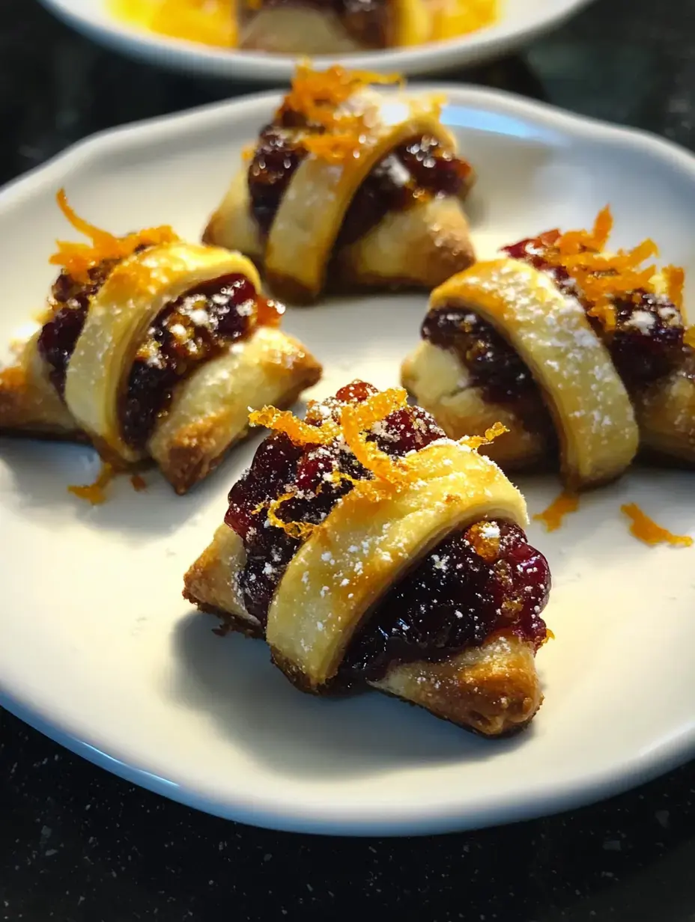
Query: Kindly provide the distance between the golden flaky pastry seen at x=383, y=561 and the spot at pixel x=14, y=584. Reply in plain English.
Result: The distance separating the golden flaky pastry seen at x=383, y=561 and the spot at pixel x=14, y=584 is roughly 0.067 m.
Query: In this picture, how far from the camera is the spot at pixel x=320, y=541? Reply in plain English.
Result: The camera is separated from the spot at pixel x=320, y=541 by 0.213 m.
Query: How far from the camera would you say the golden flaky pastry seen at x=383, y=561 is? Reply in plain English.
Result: The picture puts the golden flaky pastry seen at x=383, y=561 at a depth of 0.207 m.
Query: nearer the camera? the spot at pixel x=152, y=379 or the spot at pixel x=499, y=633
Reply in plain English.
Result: Between the spot at pixel x=152, y=379 and the spot at pixel x=499, y=633, the one closer to the camera is the spot at pixel x=499, y=633.
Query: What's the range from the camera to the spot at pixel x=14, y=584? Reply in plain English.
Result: From the lens, the spot at pixel x=14, y=584 is about 0.236 m away.
